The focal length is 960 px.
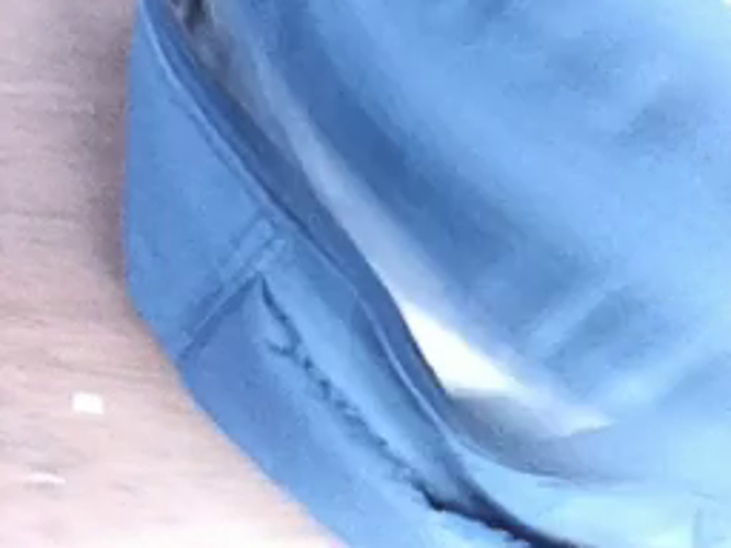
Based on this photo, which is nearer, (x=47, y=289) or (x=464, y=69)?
(x=464, y=69)

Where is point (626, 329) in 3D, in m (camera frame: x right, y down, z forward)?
(0.054, 0.012, 0.193)

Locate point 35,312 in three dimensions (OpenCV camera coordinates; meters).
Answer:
(-0.085, 0.011, 0.238)

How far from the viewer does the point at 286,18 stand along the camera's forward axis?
21.1 cm

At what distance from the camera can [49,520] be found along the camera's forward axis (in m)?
0.229

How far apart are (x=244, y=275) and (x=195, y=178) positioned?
24mm

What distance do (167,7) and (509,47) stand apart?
77 millimetres

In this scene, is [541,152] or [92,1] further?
[92,1]

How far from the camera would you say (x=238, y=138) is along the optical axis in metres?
0.204

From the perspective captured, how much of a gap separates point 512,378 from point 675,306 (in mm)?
39

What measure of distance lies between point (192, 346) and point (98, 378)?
1.41 inches

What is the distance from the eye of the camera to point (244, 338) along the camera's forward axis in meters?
0.209

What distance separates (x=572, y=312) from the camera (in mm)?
196

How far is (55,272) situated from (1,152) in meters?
0.035

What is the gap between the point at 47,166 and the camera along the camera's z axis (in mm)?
246

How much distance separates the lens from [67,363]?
239mm

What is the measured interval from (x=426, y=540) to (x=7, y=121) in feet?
0.493

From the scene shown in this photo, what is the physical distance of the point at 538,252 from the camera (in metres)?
0.194

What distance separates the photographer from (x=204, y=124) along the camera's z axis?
204 mm

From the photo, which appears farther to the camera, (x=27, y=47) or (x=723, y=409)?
(x=27, y=47)

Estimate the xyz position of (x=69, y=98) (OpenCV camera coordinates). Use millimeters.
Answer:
(-81, -46, 251)
